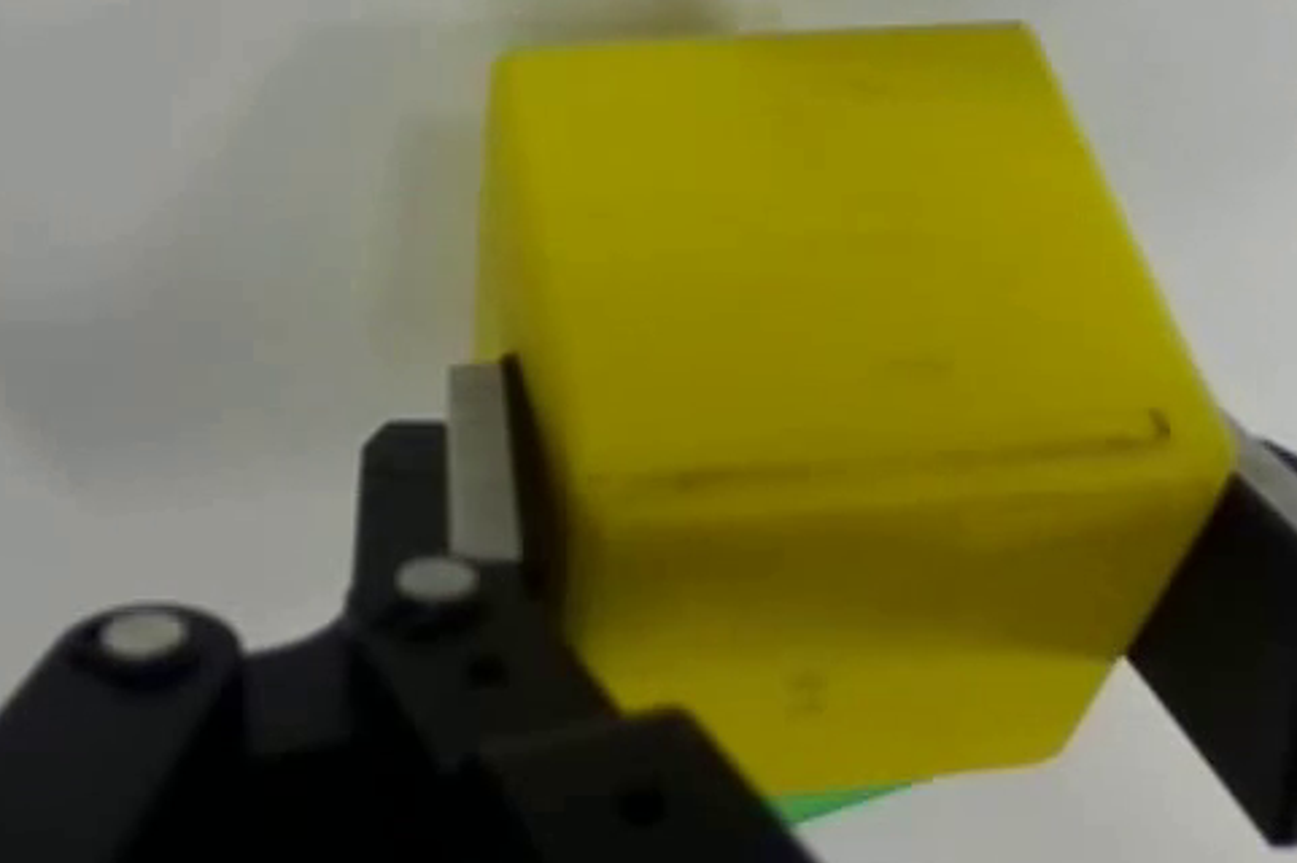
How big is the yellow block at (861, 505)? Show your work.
Real span ≈ 6.8 cm
Edge pixels: (834, 37), (878, 782)
Span in the image = √((878 - 834)² + (782 - 37)²) = 746 px
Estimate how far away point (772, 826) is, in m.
0.095
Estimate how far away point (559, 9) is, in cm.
19.2
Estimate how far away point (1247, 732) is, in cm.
14.2
